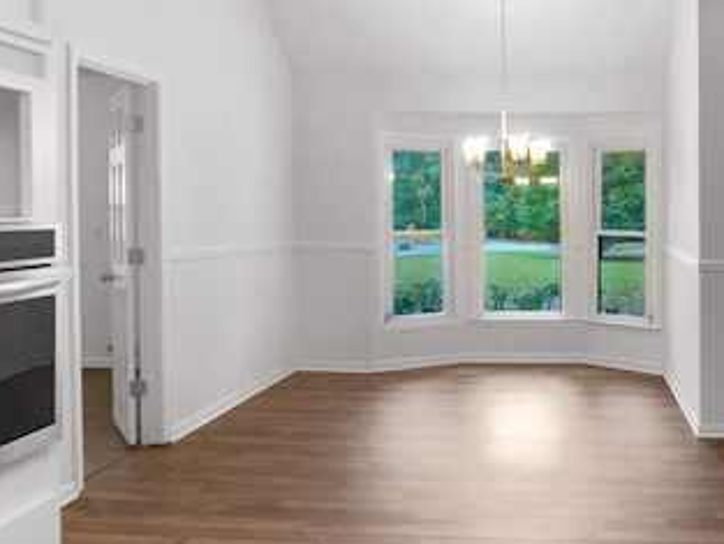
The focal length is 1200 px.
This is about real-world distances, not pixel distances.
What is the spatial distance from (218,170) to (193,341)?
1204mm

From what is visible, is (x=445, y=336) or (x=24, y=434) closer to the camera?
(x=24, y=434)

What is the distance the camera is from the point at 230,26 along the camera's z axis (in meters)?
7.97

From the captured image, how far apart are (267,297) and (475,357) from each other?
2331 millimetres

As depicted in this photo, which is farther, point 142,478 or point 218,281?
point 218,281

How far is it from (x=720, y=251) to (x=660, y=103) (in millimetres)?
3242

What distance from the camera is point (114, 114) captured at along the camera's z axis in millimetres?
6772

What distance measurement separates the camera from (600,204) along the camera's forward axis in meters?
10.4

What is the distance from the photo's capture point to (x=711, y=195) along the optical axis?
679 centimetres

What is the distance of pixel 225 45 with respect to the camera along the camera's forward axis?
25.8ft

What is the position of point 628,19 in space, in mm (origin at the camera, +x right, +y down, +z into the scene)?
(1982, -1878, 8988)

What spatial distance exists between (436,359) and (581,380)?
1.48 metres

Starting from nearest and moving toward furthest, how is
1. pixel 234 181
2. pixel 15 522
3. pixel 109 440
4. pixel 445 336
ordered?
1. pixel 15 522
2. pixel 109 440
3. pixel 234 181
4. pixel 445 336

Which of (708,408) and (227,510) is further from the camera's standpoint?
(708,408)

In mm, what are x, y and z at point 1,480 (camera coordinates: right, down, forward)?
(-1018, 587, 3351)

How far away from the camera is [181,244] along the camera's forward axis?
22.7 feet

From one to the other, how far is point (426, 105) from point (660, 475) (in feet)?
15.8

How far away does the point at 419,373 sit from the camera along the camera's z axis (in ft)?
31.6

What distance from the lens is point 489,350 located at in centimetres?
1044

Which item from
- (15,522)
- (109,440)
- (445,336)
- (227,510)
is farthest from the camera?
(445,336)

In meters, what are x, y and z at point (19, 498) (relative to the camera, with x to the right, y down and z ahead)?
(-1.00, 0.66, 3.47)

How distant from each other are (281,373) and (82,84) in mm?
3267

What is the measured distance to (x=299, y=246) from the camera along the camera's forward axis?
9.78m
